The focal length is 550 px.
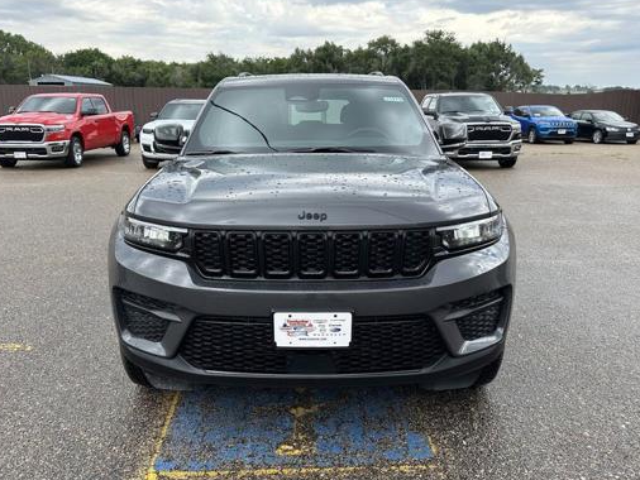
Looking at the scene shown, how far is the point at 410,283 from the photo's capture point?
2.26 meters

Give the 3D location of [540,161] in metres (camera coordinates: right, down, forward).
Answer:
(6.47, -2.32, 16.35)

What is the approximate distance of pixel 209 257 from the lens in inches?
90.1

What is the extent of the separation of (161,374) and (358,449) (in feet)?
3.14

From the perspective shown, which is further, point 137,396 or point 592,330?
point 592,330

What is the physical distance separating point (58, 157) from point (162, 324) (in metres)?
12.1

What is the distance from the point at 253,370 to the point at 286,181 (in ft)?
2.88

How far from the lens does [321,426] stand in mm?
2709

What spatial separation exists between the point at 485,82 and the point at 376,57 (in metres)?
16.0

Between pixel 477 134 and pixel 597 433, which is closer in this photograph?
pixel 597 433

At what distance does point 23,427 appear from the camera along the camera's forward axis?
105 inches

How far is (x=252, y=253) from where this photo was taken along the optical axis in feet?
7.39

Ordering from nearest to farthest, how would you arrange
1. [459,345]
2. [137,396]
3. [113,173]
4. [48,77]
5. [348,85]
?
[459,345], [137,396], [348,85], [113,173], [48,77]

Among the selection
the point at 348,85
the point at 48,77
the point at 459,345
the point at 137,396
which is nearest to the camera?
the point at 459,345

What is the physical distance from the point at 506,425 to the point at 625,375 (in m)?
1.04

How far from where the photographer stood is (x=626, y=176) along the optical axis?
1319cm

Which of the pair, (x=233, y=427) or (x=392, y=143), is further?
(x=392, y=143)

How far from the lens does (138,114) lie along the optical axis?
27792 mm

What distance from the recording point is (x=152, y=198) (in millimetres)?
2531

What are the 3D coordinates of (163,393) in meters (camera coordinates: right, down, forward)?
(-0.86, 0.85, 3.01)

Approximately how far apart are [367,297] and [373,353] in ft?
0.82

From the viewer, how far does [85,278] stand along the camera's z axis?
16.3ft

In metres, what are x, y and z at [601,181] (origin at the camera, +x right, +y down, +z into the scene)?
(6.17, -1.29, 12.26)
